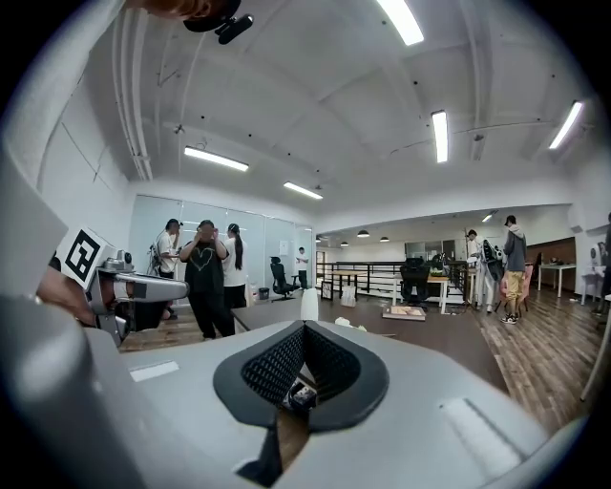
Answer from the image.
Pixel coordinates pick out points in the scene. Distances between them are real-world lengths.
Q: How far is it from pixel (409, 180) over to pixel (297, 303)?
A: 4184 millimetres
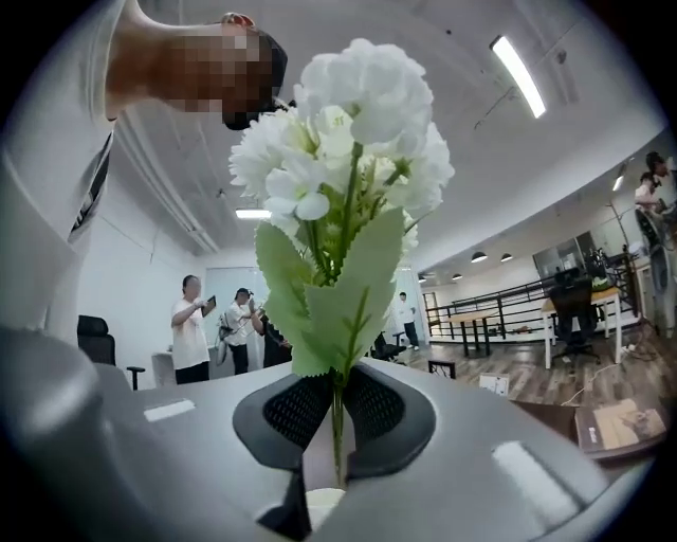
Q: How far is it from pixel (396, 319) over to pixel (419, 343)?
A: 1007 millimetres
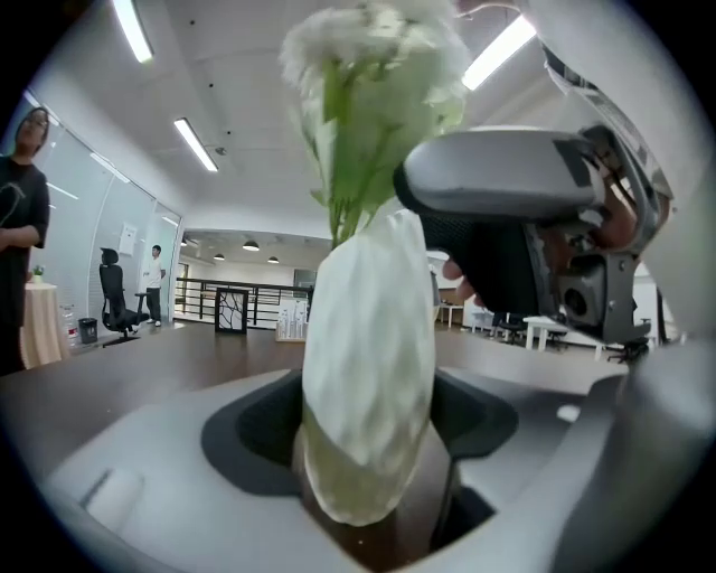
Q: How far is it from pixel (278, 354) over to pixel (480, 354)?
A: 580 millimetres
